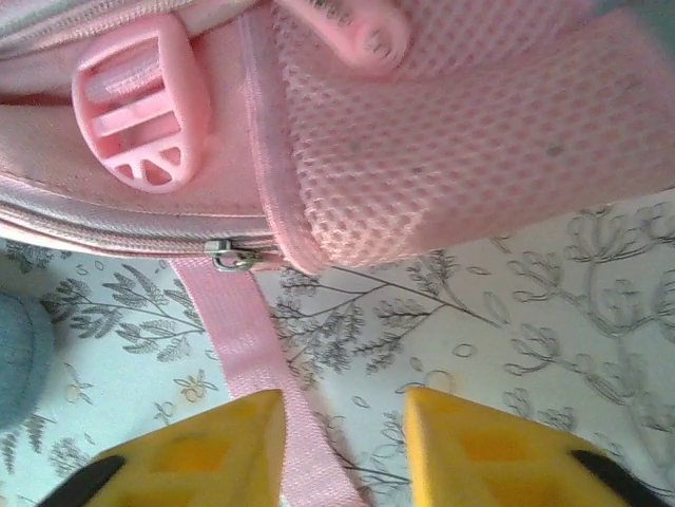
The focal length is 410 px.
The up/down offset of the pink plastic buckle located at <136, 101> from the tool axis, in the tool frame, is 6.3 cm up.
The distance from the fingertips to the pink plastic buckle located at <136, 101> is 8.8 cm.
